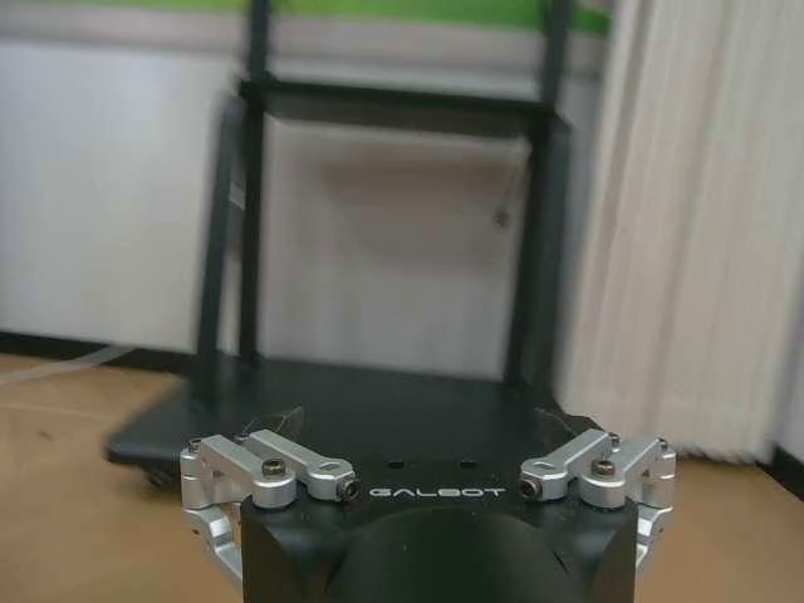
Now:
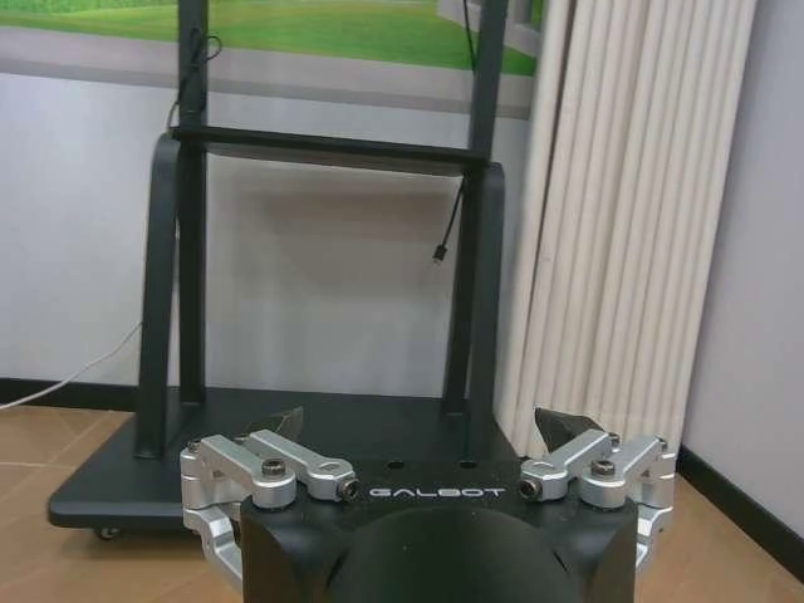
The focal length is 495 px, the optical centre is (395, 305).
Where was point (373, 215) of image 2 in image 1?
[433, 185]
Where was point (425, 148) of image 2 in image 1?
[488, 99]
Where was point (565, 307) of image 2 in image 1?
[639, 279]
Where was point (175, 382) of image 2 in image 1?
[232, 351]
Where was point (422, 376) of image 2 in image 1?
[481, 353]
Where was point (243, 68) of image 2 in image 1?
[307, 37]
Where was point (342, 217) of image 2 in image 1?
[401, 187]
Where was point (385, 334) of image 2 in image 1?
[442, 310]
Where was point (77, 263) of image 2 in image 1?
[147, 231]
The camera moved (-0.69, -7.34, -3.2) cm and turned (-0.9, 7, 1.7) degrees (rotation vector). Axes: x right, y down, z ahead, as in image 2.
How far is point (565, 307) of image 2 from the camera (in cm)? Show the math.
Match in image 1: (639, 279)
Lens distortion: small
Without the rotation = (639, 279) rotated by (0.9, -7, -1.7) degrees = (567, 267)
Parallax in y = 267 − 307 = -40 px
Pixels from centre = 267 − 305 = -38 px
Depth = (focal length × move down − pixels from centre × move ahead) / parallax = (495 × (-7.34) − (-38) × (-3.2)) / (-40) = (-3633.3 − 121.6) / (-40) = -3754.9 / (-40) = 93.9 cm
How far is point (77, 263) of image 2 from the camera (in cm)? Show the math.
Match in image 1: (147, 231)
Lens distortion: small
Without the rotation = (147, 231) rotated by (0.9, -7, -1.7) degrees = (63, 226)
Parallax in y = 226 − 263 = -37 px
Pixels from centre = 226 − 305 = -79 px
Depth = (focal length × move down − pixels from centre × move ahead) / parallax = (495 × (-7.34) − (-79) × (-3.2)) / (-37) = (-3633.3 − 252.8) / (-37) = -3886.1 / (-37) = 105.0 cm
